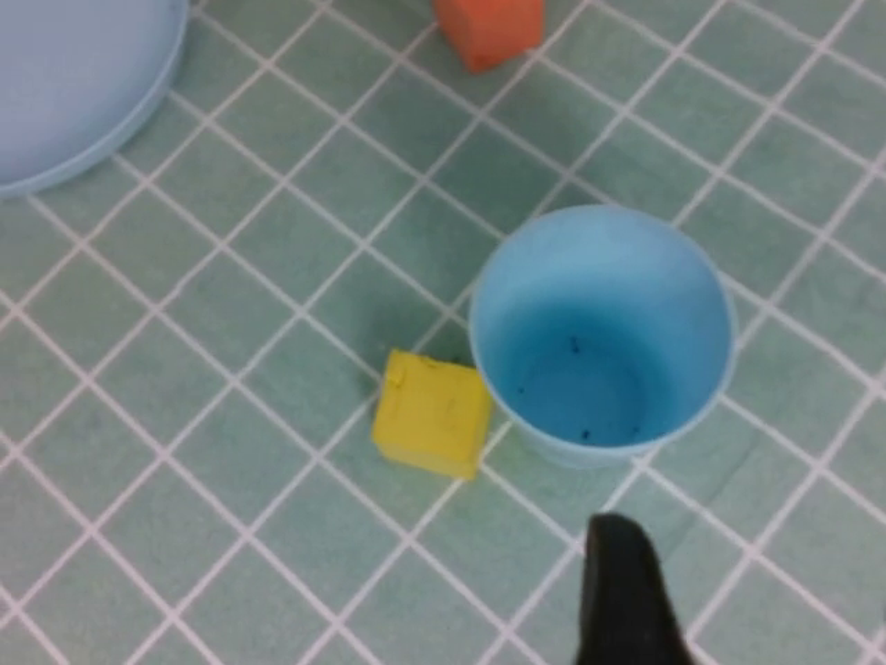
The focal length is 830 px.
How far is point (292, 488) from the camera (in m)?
0.346
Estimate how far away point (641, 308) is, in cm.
32.2
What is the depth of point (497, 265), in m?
0.291
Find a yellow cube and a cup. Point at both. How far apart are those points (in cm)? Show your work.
Yellow cube: at (432, 413), depth ≈ 32.2 cm
Cup: at (598, 334), depth ≈ 35.0 cm
Difference across the image ≈ 7.6 cm
Depth difference = 35.0 − 32.2 = 2.8 cm
Straight-line distance = √(difference across the image² + depth difference²) = √(7.6² + 2.8²) = 8.1 cm
